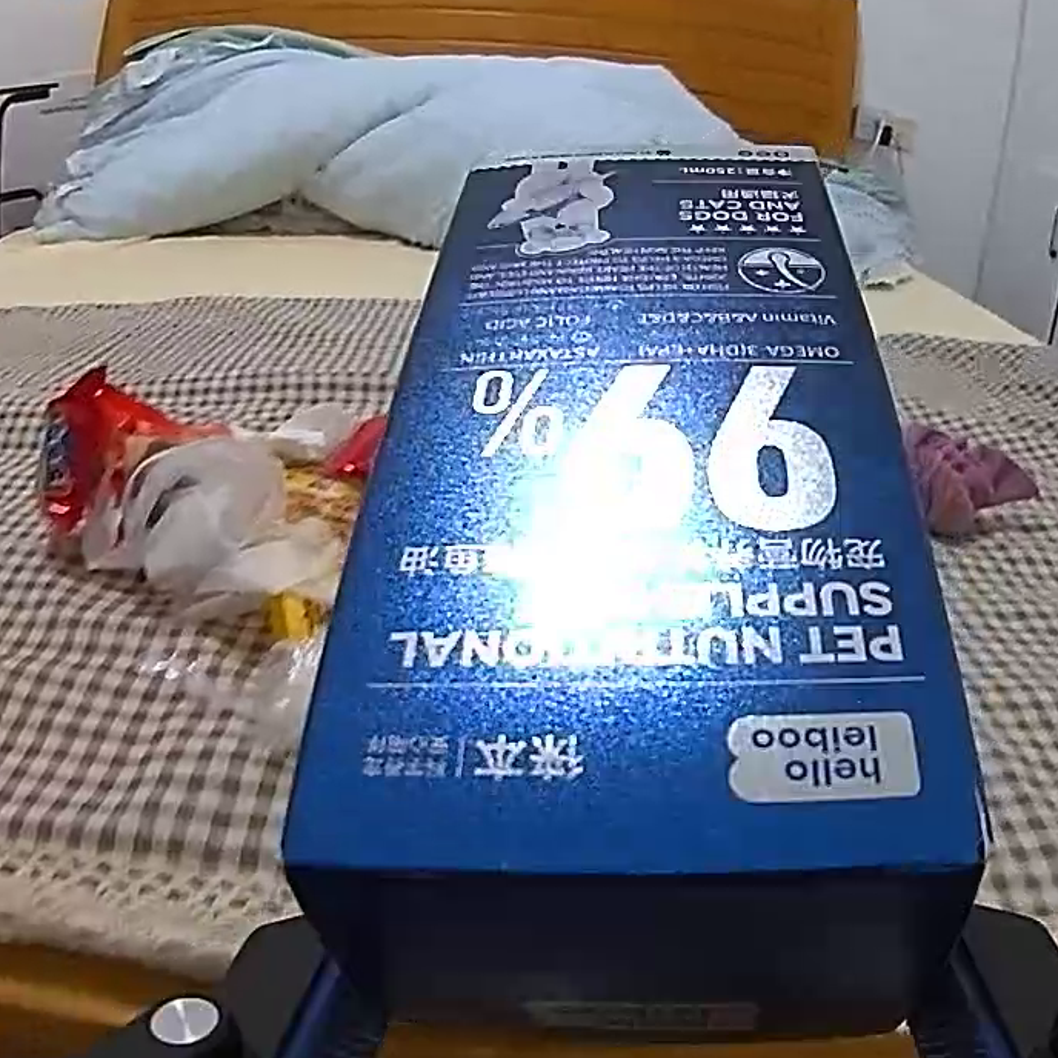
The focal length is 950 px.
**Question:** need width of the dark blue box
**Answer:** ~0.059 m

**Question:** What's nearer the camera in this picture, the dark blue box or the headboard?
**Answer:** the dark blue box

